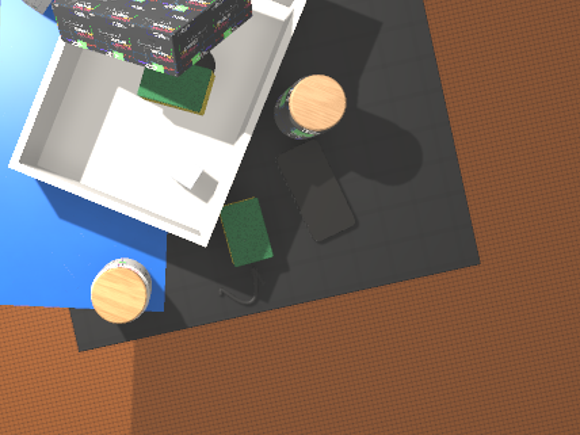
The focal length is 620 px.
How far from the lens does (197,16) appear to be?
0.72 meters

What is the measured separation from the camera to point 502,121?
177.7cm

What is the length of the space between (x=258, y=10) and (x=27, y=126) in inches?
15.95

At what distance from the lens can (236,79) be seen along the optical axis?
0.97 metres

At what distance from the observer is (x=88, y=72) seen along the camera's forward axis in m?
0.93

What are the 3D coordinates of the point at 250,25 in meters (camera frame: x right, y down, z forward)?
(-0.062, -0.303, 0.973)

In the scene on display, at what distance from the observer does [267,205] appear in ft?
3.27

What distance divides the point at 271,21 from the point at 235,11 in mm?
199

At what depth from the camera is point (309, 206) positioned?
100.1cm

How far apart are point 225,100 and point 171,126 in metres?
0.10

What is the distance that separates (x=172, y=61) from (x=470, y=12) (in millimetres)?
1243

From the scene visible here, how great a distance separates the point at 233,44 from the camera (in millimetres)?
970

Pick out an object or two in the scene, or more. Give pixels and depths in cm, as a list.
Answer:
- box (155, 12): 73.4 cm
- jar (309, 107): 86.7 cm
- sponge (178, 90): 87.0 cm

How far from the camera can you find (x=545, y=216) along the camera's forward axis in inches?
71.29

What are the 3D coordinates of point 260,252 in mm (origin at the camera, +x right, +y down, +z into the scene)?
(-46, 54, 963)
